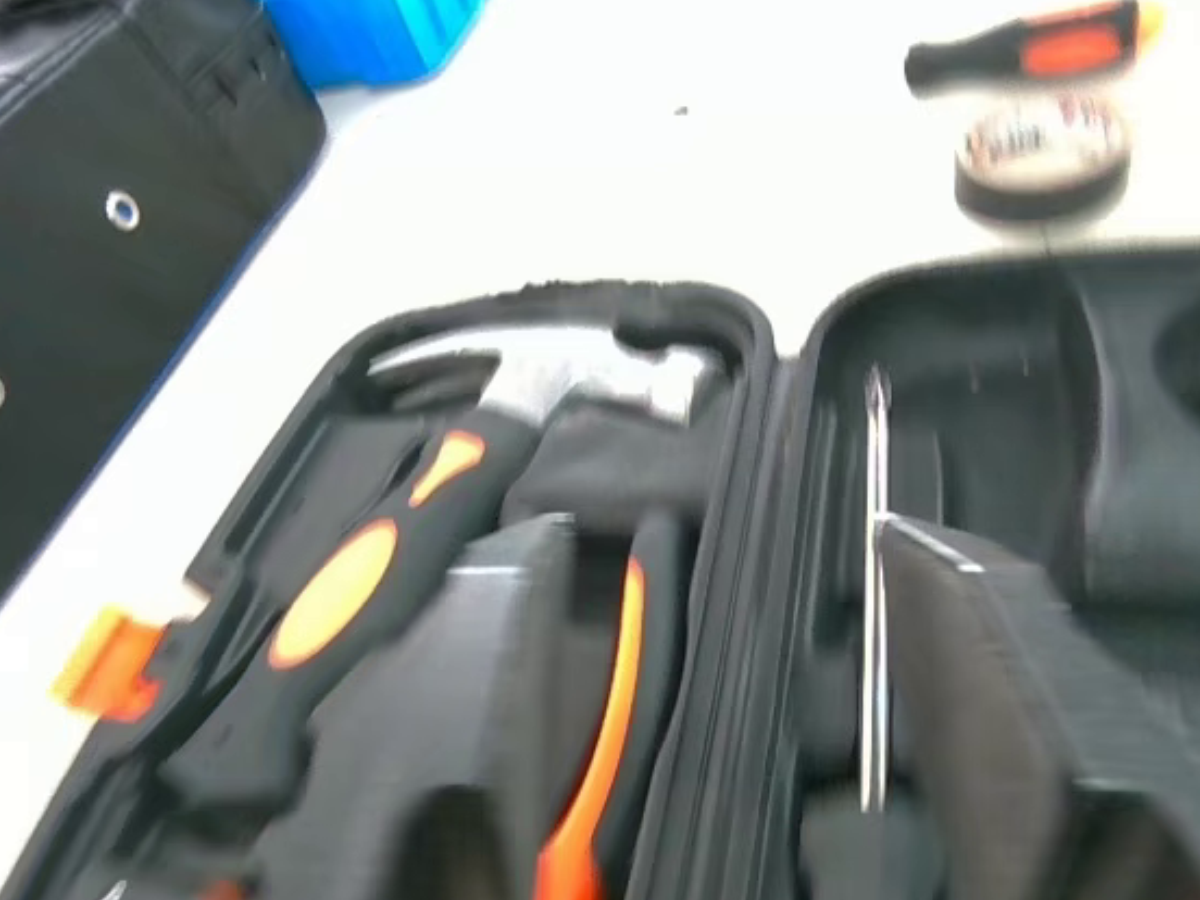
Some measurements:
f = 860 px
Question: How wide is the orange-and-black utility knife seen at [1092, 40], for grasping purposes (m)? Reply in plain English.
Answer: I'd put it at 0.021 m.

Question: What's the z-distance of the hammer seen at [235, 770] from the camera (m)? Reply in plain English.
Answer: Somewhere near 0.179 m.

